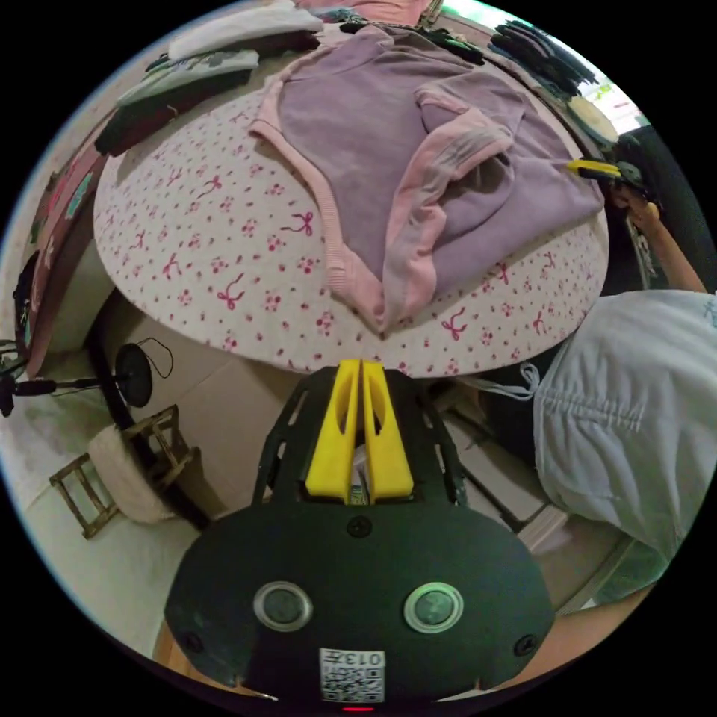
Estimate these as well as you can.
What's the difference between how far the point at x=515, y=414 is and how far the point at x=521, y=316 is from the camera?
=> 86 millimetres
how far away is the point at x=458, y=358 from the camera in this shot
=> 196 millimetres
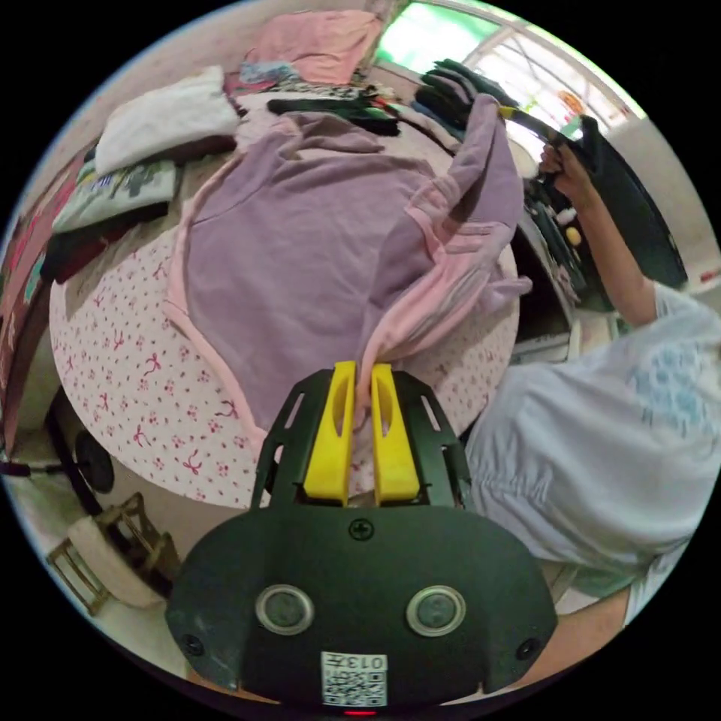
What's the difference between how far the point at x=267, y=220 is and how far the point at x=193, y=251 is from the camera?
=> 46 millimetres
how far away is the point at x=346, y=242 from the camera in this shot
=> 310 millimetres
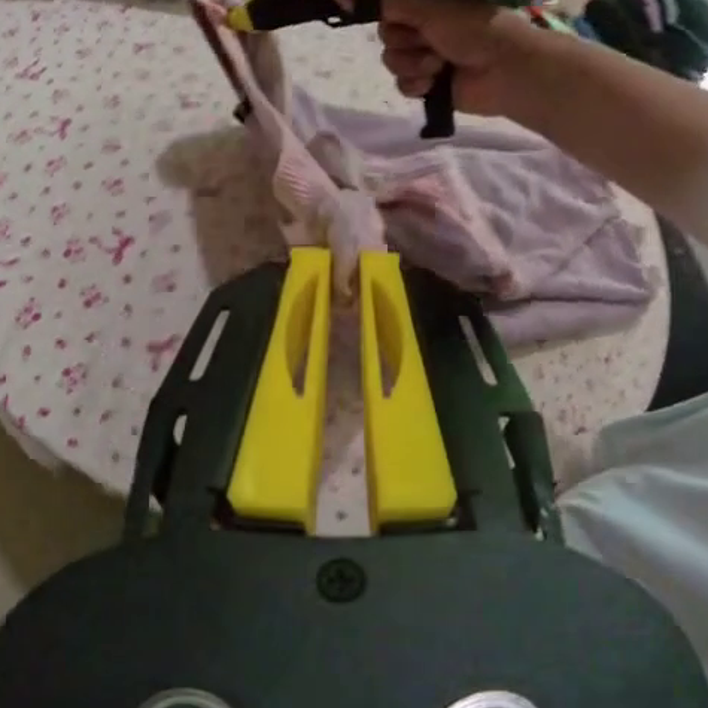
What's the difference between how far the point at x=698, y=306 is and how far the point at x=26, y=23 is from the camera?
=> 422 millimetres
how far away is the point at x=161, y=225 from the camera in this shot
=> 276 millimetres
